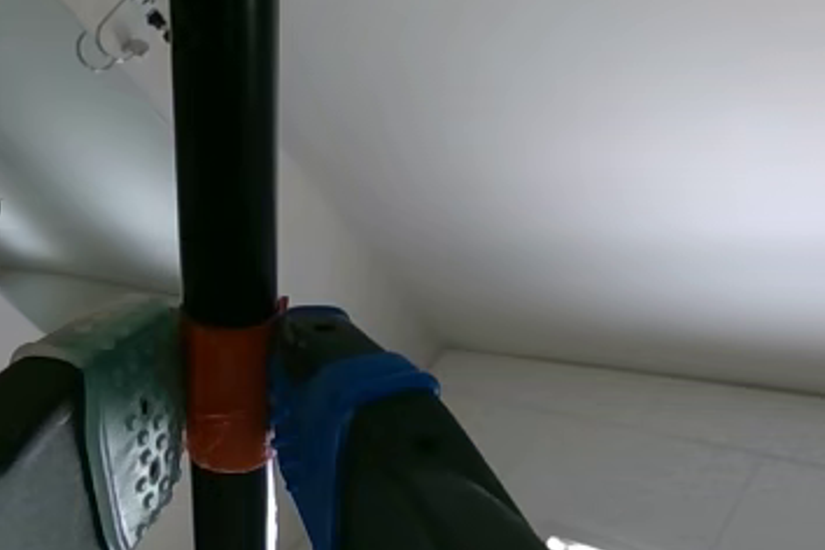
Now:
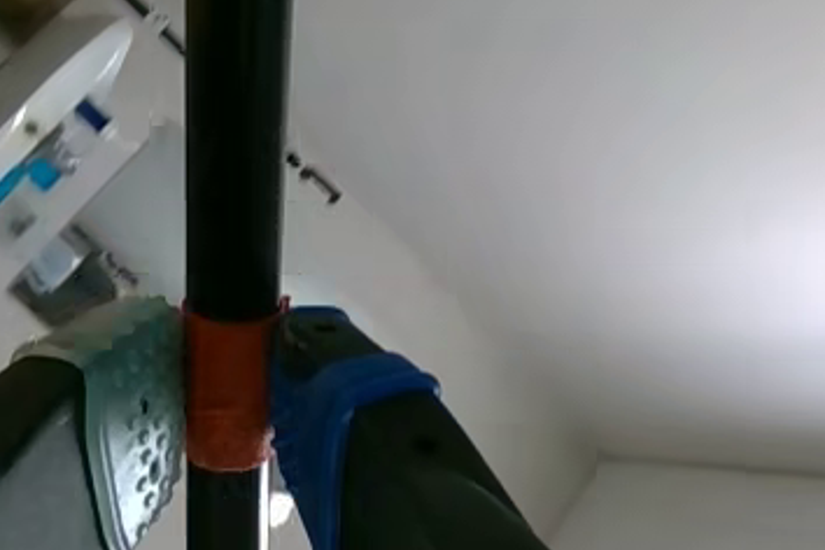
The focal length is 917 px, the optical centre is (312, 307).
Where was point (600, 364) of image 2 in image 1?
[453, 257]
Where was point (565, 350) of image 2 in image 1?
[420, 241]
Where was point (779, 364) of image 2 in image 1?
[618, 266]
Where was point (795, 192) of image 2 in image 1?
[652, 99]
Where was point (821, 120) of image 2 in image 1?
[683, 28]
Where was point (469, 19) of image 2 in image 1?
out of view
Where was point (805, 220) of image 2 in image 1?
[657, 127]
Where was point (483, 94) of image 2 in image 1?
out of view
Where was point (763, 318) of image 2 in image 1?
[608, 220]
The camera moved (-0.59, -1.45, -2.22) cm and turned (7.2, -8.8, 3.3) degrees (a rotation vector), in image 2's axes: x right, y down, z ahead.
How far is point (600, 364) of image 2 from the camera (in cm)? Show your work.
Match in image 1: (453, 257)
Lens distortion: small
Without the rotation = (453, 257) rotated by (-7.2, 8.8, -3.3) degrees = (602, 360)
Parallax in y = 360 - 364 = -4 px, too small to triangulate
Estimated depth ~ 241.5 cm
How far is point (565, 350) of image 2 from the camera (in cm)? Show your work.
Match in image 1: (420, 241)
Lens distortion: small
Without the rotation = (420, 241) rotated by (-7.2, 8.8, -3.3) degrees = (566, 346)
Parallax in y = 346 - 350 = -4 px, too small to triangulate
Estimated depth ~ 247.8 cm
